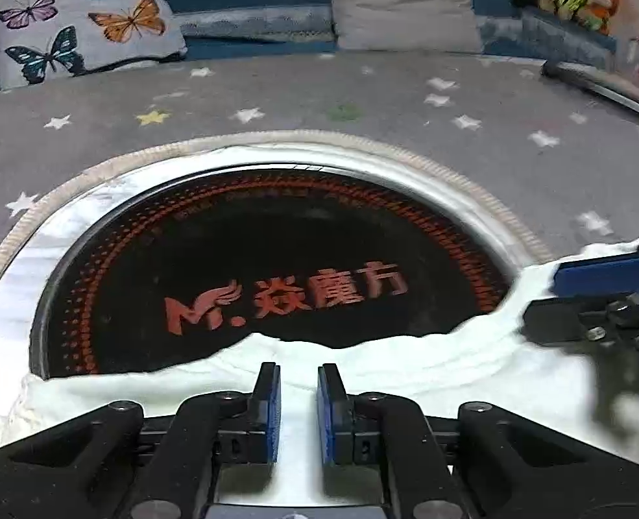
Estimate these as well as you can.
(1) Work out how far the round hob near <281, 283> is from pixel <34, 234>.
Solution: 0.145 metres
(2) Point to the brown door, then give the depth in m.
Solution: Not found
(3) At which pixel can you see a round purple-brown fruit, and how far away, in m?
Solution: No round purple-brown fruit visible
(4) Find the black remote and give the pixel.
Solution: No black remote in view
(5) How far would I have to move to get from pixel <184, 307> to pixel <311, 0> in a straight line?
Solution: 1.727 metres
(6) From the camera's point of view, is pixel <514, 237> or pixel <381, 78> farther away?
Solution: Pixel <381, 78>
